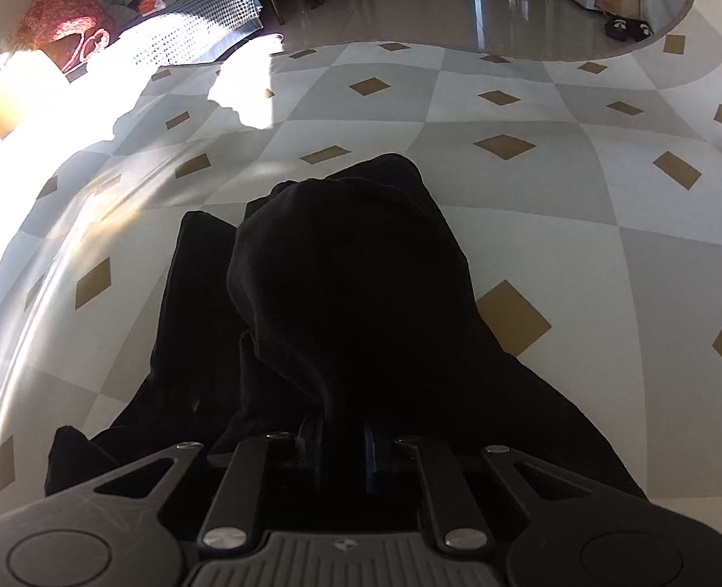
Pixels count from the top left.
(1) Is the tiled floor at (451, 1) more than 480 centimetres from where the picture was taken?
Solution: nope
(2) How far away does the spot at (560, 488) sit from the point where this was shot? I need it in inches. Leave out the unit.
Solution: 2.7
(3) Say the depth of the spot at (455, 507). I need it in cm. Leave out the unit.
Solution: 6.3
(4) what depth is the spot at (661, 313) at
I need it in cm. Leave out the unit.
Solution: 20.5
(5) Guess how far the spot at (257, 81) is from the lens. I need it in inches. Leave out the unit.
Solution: 23.3
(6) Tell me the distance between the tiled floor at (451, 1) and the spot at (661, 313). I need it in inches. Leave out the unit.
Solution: 102.4
